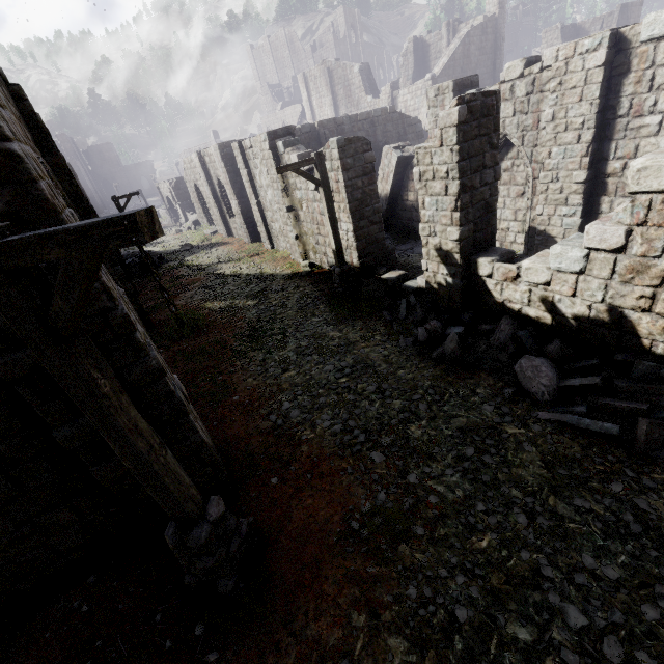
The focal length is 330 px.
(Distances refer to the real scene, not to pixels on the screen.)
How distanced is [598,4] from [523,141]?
340ft

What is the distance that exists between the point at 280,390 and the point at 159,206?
60.5 meters

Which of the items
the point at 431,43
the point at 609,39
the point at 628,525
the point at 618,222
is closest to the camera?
the point at 628,525

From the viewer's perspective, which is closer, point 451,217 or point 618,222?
point 618,222

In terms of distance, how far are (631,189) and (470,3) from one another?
78755mm

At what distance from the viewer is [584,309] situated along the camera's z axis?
6312 mm

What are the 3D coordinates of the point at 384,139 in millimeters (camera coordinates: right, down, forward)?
(3489, -12817, 22109)

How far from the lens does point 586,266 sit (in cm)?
595

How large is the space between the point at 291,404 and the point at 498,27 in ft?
135

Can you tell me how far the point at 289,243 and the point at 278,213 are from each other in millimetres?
1553

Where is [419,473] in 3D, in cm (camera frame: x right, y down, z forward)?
(143, 232, 543)

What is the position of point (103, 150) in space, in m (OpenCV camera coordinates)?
(-45.35, -35.89, 65.81)

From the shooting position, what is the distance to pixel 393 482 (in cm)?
538

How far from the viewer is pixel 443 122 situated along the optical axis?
6.75m

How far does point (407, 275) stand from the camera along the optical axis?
11.6 meters

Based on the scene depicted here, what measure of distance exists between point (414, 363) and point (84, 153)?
289ft

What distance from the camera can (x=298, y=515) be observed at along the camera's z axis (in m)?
5.21

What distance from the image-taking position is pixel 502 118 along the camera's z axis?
10.9 metres

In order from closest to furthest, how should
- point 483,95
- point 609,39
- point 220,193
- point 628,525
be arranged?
point 628,525
point 483,95
point 609,39
point 220,193

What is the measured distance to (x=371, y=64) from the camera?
221ft

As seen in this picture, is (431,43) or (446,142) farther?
(431,43)

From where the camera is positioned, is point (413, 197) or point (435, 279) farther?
point (413, 197)

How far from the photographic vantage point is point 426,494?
5105mm
